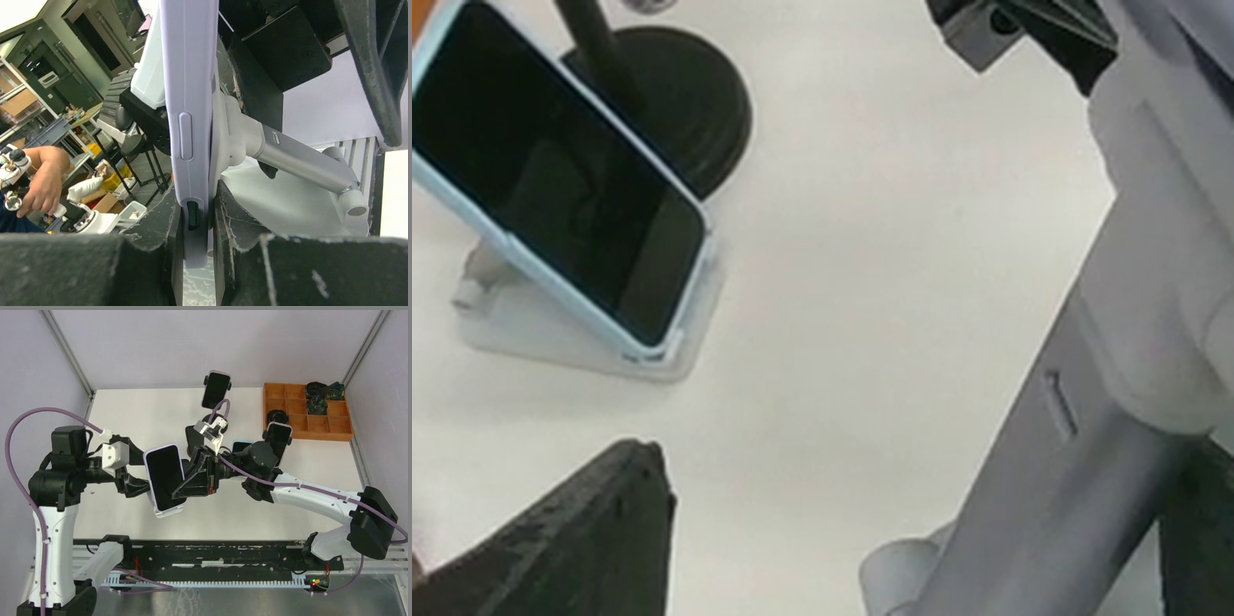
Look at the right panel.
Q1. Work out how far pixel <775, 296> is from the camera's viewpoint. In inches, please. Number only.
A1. 23.5

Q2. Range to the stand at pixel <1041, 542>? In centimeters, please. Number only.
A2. 13.3

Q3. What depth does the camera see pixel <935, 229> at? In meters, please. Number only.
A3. 0.600

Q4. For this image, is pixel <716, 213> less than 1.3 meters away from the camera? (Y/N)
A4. Y.

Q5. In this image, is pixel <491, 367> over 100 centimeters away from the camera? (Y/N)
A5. N.

